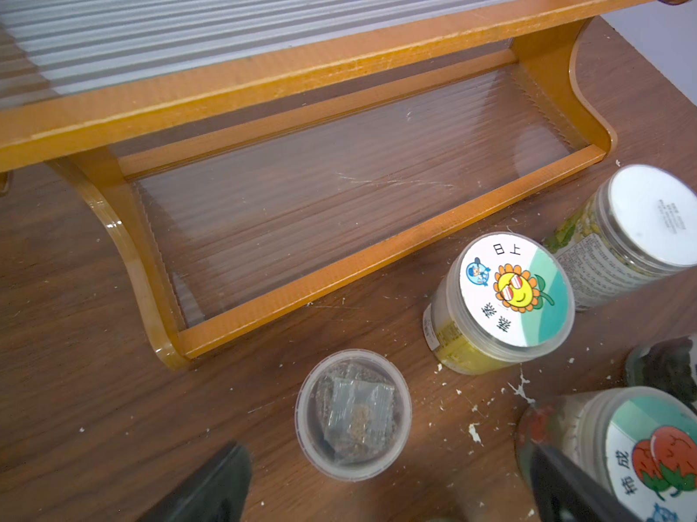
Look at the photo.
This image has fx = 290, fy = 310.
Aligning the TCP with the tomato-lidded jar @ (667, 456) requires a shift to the right.
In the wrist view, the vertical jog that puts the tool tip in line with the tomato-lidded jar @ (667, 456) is 6.9 centimeters down.
